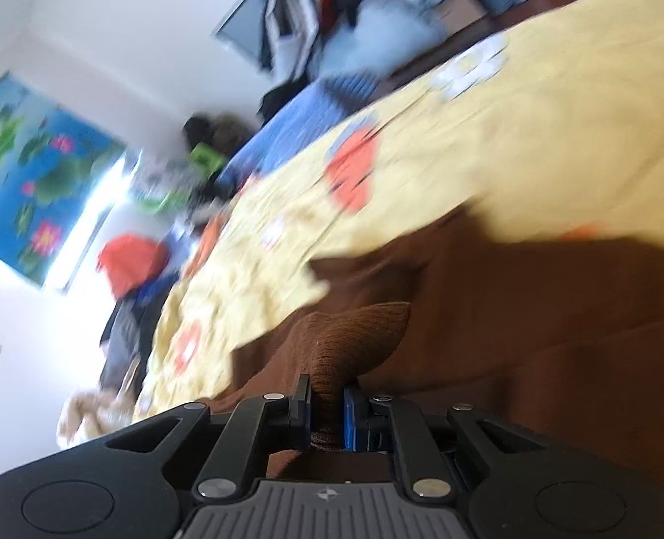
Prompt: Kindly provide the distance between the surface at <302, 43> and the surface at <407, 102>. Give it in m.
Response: 1.294 m

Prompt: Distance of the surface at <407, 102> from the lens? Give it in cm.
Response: 40.9 cm

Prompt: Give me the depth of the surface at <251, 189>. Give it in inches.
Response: 28.8 in

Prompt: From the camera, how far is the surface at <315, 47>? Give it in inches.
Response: 57.5 in

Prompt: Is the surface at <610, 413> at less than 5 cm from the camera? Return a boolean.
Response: false

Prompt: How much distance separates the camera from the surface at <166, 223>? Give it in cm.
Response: 229.6 cm

